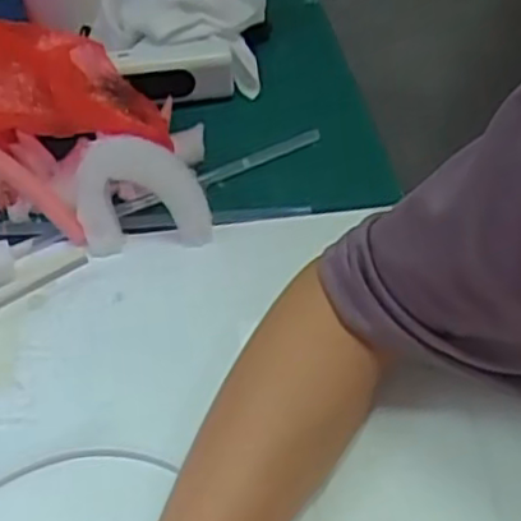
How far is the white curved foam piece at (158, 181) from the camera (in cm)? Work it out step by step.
Opposite edges: (75, 204), (208, 205)
Physical size ≈ 7.8 cm
Size in pixels = sqrt((208 - 75)^2 + (205 - 204)^2) = 133 px
Focal length ≈ 830 px
Depth = focal length * physical size / size in pixels = 830 * 7.8 / 133 = 48.7 cm
